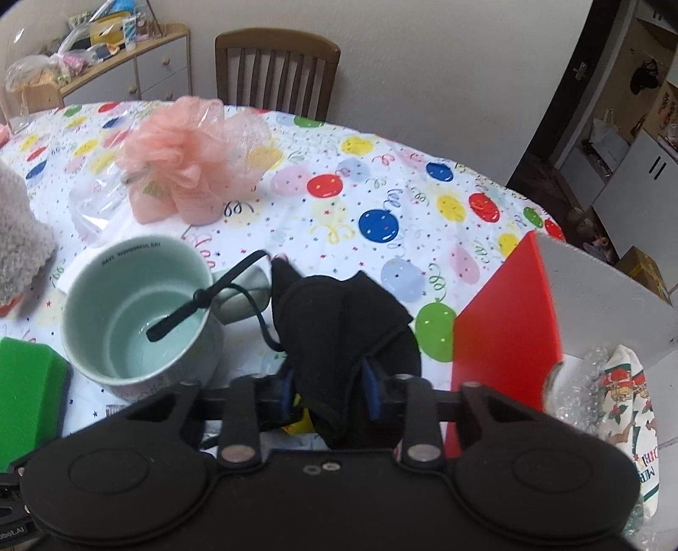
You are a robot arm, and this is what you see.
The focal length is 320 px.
Prompt: Tell me how far into the scene the red-and-white box at pixel (x=521, y=335) sits, measured from the camera. Give it in inches. Round it. Just the number.
Response: 5

Prompt: Depth estimate for the crumpled black face mask at pixel (x=335, y=325), please. Give it in inches. Round it. Just the number.
Response: 5

Prompt: Q: distance between the surface at (x=436, y=449) and the pale green mug at pixel (x=139, y=321)? Give it in inches. Round it. Just the number.
Response: 7

